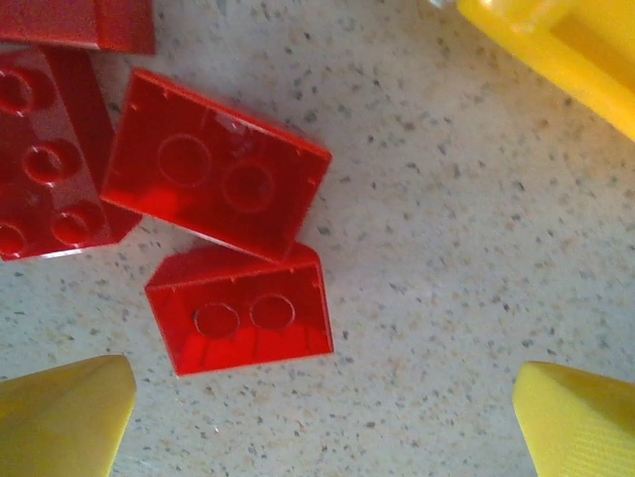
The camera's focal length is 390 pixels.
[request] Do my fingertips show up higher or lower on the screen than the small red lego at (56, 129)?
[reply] Lower.
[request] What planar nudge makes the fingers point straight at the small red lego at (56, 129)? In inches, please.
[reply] 2.4 to the left, 2.2 up
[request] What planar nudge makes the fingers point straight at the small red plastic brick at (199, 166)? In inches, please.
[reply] 1.2 to the left, 1.8 up
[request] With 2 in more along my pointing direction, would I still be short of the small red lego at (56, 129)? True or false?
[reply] False.
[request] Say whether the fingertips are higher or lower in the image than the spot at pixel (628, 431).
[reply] Higher.
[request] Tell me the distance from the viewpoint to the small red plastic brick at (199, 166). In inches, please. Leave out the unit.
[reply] 3.6
